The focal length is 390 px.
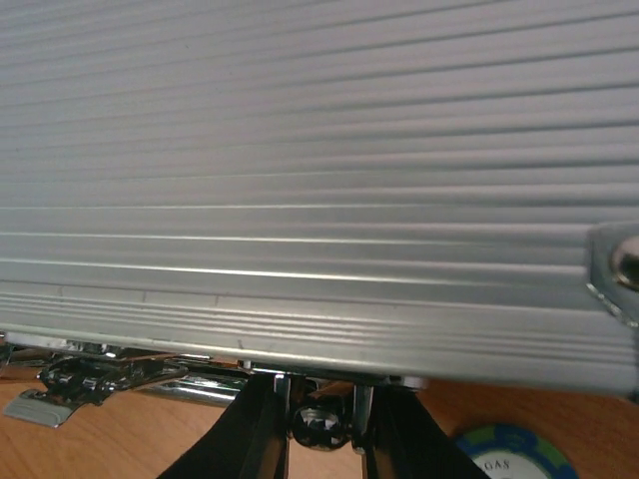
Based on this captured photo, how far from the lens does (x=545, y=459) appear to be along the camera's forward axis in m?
0.109

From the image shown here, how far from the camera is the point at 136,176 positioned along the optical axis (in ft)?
0.247

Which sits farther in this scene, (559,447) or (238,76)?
(559,447)

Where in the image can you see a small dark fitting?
(319,430)

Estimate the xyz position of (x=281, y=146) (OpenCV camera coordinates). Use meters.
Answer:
(-0.007, -0.016, 0.068)

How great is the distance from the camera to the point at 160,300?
0.070 meters

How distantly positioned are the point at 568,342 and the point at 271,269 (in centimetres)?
4.5

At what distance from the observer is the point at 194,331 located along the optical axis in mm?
68

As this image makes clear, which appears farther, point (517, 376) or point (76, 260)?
point (76, 260)

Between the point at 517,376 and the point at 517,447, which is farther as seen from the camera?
the point at 517,447

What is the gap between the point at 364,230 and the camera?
0.205ft

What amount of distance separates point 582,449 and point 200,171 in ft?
0.407

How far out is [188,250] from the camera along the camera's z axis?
0.229 feet

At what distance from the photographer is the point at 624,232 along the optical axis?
0.171ft

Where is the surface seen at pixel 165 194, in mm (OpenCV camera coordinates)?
(-29, -8, 73)

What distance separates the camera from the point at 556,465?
4.25 inches

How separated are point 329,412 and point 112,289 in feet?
0.151

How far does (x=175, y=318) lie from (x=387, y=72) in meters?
0.057
